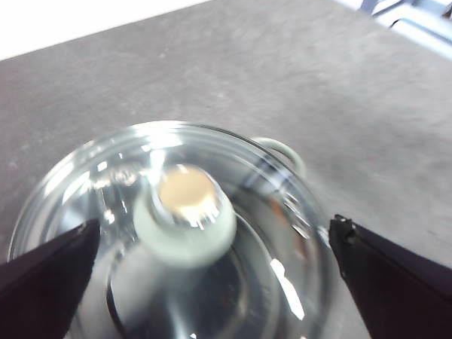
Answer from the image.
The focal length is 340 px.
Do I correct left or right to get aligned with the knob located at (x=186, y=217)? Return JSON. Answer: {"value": "left"}
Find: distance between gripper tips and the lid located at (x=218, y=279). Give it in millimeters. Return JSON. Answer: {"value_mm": 242}
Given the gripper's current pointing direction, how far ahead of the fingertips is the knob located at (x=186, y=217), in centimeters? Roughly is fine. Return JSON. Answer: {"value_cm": 8}
